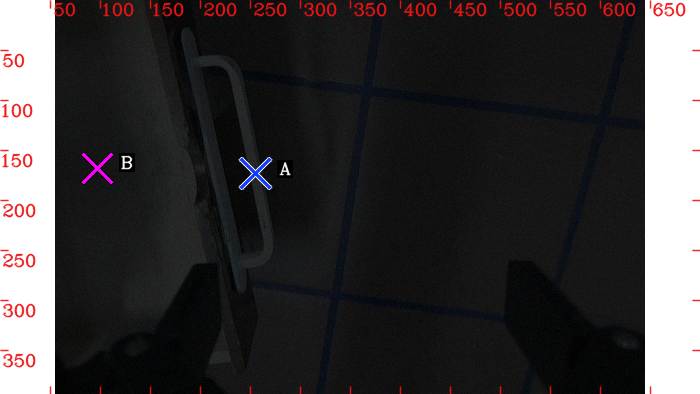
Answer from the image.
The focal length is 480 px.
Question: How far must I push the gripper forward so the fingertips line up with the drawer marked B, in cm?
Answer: 23.0

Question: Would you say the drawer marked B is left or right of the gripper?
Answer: left

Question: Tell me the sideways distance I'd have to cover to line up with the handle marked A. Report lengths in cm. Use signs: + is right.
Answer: -6.9

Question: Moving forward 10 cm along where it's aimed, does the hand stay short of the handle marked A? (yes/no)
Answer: yes

